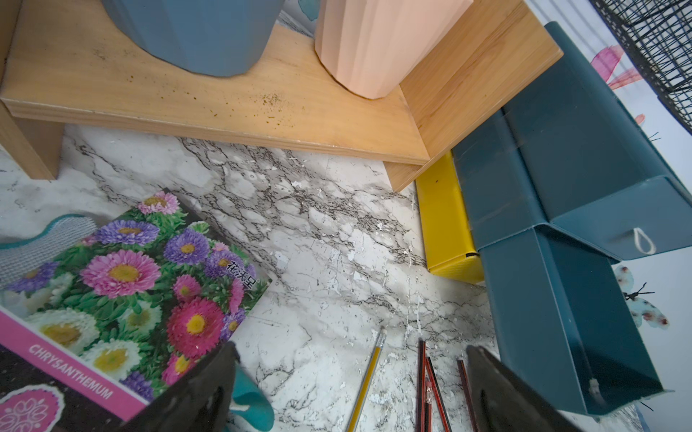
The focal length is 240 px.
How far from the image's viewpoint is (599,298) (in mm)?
313

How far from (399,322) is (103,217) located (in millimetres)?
285

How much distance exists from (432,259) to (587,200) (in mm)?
165

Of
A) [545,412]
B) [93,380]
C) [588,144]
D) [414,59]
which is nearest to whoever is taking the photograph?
[545,412]

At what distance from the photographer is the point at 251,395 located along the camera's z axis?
175 mm

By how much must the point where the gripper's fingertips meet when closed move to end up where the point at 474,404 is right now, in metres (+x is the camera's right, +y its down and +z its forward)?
(0.044, 0.011, -0.009)

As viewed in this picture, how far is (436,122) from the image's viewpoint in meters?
0.30

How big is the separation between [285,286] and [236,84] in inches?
6.72

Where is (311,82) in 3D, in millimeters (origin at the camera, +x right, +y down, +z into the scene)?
(-39, -133, 251)

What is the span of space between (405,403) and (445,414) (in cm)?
5.5

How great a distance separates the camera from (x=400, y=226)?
34.6 centimetres

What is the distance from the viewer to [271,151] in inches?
11.20

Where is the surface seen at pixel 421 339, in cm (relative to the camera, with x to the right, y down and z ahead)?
(8.5, 13.1, 28.6)

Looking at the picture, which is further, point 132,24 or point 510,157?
point 510,157

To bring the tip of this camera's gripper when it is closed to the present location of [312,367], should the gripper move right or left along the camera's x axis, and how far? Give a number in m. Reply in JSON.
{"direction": "left", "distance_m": 0.033}

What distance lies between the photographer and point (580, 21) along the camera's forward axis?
0.38 meters

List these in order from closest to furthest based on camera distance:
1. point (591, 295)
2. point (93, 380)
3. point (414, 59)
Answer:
point (93, 380) → point (414, 59) → point (591, 295)

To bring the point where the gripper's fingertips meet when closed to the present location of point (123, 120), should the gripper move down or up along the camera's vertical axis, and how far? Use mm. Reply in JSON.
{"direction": "up", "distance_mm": 109}

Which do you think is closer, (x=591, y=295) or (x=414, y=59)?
(x=414, y=59)

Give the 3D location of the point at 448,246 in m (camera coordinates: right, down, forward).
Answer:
(0.122, 0.030, 0.300)

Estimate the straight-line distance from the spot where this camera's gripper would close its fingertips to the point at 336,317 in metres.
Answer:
0.15

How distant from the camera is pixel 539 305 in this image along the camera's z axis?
217 millimetres

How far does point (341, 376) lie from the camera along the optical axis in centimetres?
22.5

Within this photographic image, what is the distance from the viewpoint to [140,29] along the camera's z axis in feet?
0.51

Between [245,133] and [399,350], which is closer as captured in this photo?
[245,133]

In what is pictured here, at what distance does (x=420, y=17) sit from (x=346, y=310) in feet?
0.86

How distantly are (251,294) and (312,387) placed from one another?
0.302 feet
